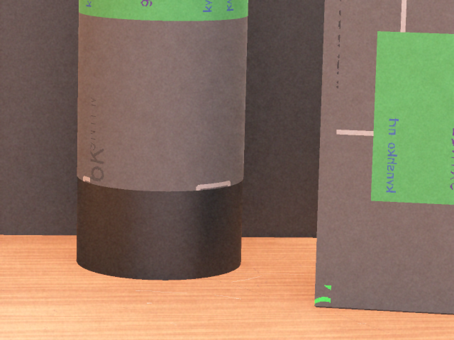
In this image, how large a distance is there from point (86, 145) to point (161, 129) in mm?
40

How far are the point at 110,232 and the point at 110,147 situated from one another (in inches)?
1.50

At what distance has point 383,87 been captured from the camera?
721 mm

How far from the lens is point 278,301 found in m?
0.749

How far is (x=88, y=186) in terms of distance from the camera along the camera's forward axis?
0.791 metres

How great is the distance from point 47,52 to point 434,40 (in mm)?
219

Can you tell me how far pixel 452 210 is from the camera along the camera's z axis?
28.57 inches

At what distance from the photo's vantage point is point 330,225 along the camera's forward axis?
73.3 cm

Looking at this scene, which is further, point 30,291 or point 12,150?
point 12,150

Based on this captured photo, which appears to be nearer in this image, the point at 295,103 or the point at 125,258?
the point at 125,258

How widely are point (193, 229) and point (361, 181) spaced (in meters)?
0.090

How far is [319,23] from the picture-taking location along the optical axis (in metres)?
0.860

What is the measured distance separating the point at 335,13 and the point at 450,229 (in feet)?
0.331

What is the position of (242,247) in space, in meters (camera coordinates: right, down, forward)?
(0.008, 0.037, 0.852)

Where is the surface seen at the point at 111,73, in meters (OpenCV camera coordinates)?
(-0.051, -0.042, 0.772)

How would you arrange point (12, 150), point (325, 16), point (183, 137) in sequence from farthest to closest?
point (12, 150), point (183, 137), point (325, 16)

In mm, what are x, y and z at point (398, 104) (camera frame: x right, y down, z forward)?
(70, -27, 721)

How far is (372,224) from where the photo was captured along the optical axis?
2.398ft

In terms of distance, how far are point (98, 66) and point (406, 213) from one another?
152 mm

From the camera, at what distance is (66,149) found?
2.828 ft

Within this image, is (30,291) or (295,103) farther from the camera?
(295,103)

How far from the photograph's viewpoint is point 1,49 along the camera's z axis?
85.1 centimetres

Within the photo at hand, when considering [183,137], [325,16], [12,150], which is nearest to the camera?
[325,16]
